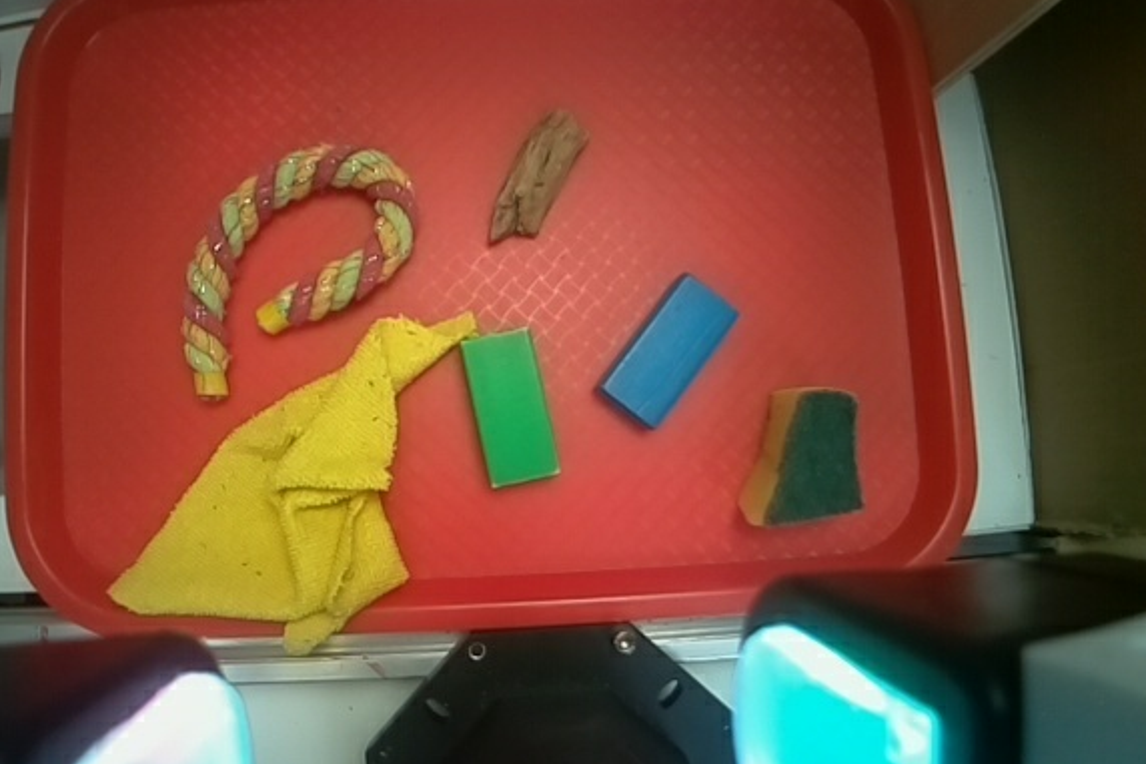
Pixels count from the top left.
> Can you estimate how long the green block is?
Around 6.0 centimeters long.
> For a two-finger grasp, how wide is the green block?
I'd estimate 2.9 centimeters.
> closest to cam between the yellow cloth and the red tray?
I'd say the yellow cloth.
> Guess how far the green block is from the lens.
Its depth is about 26.2 centimeters.
